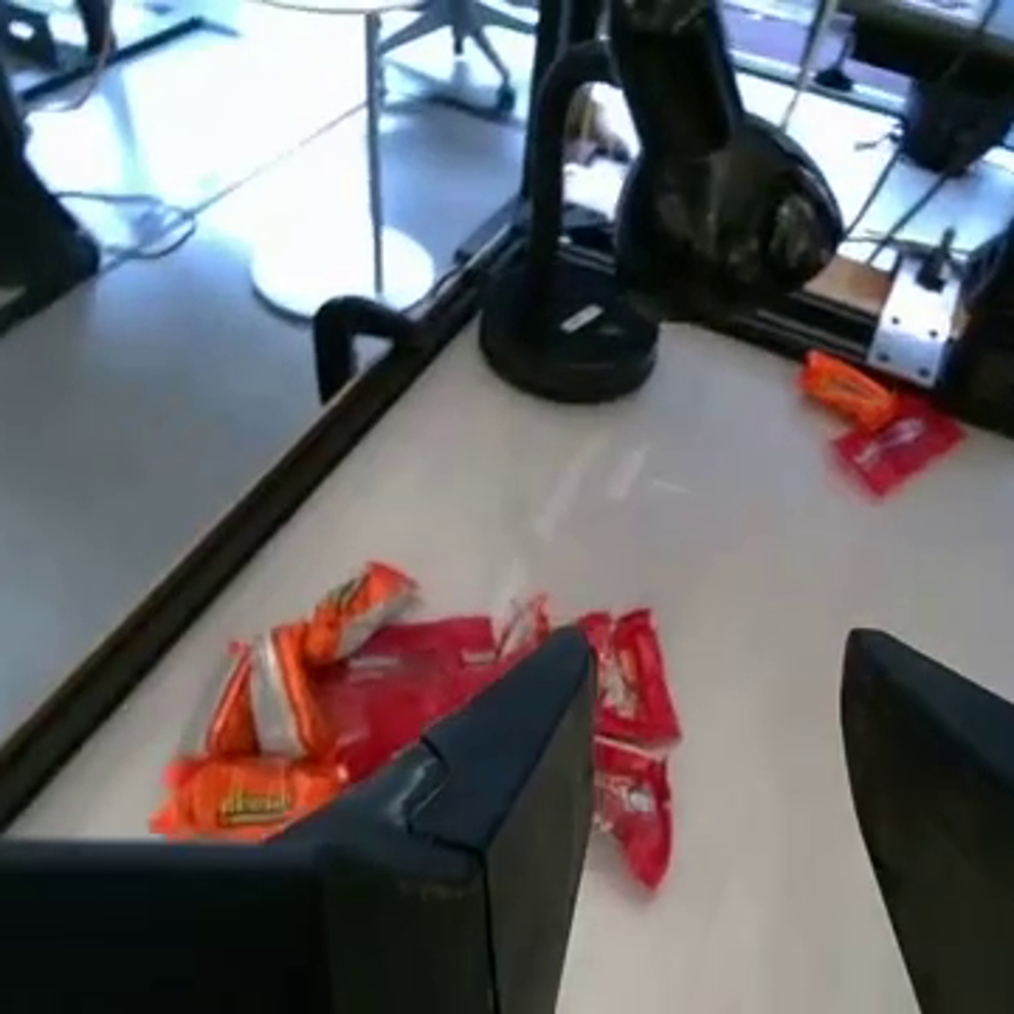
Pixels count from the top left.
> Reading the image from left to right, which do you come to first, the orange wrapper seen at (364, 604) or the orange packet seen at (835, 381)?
the orange wrapper
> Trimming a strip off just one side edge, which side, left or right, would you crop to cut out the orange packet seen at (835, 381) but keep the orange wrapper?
right
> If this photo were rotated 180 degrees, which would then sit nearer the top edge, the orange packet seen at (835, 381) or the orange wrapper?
the orange wrapper
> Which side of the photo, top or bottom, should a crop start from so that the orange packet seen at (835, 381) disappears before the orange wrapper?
top
